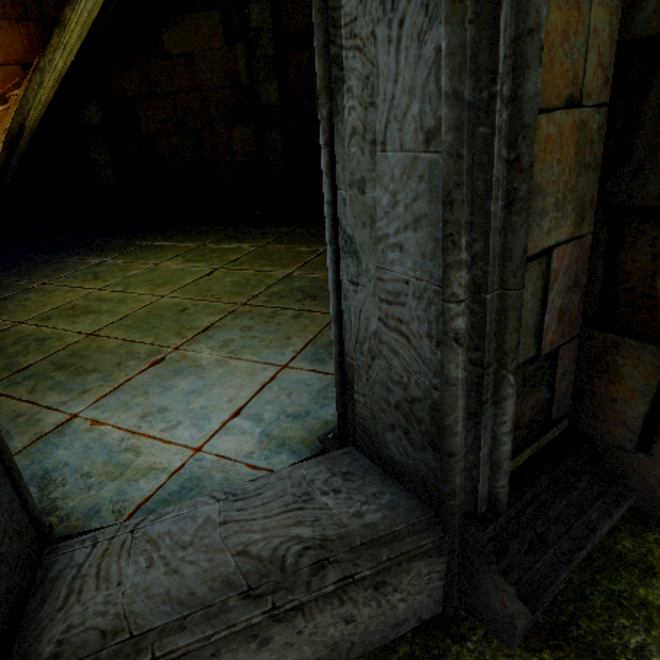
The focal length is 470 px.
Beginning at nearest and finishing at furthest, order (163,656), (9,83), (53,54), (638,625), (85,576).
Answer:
1. (163,656)
2. (85,576)
3. (638,625)
4. (53,54)
5. (9,83)

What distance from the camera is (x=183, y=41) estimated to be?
869 centimetres

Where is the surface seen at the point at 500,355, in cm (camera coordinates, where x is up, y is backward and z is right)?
(-9, -162, 57)

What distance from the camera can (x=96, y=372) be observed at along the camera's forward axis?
376cm

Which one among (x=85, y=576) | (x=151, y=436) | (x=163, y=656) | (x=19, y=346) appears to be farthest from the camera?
(x=19, y=346)

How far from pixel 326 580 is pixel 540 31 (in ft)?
5.85

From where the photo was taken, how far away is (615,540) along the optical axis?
2094mm

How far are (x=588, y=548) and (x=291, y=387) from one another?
6.70 ft

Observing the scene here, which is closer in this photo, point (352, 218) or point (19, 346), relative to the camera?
point (352, 218)

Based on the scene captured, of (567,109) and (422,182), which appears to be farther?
(567,109)

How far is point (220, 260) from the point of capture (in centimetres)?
674

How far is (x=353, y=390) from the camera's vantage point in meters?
2.15

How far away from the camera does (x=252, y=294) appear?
532 centimetres

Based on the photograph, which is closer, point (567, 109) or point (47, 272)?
point (567, 109)

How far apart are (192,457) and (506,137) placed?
2262 millimetres

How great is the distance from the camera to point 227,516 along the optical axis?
191cm

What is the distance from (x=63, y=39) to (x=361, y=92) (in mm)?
6566

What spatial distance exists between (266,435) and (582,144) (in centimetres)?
213

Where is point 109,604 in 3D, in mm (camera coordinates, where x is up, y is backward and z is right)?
(-990, -1542, -794)

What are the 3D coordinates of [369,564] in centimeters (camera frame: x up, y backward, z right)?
(-89, -169, 15)

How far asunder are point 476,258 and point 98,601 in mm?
1762

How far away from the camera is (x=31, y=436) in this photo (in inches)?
117

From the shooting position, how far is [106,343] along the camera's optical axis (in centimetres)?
430
